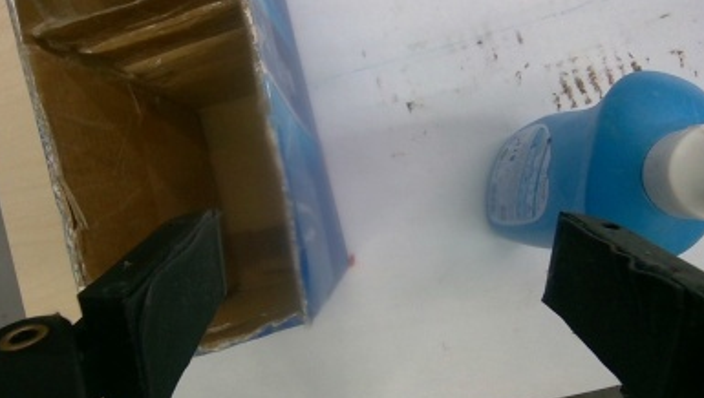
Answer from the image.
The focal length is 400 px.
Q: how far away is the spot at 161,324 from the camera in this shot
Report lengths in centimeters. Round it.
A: Approx. 7 centimeters.
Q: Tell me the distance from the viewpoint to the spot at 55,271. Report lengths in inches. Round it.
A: Approx. 14 inches.
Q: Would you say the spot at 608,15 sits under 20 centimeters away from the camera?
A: No.
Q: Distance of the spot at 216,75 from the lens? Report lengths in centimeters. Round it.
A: Approx. 27 centimeters.
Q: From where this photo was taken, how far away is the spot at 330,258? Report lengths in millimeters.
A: Approx. 227 millimeters.
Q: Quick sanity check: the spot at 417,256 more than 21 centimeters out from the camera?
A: Yes.
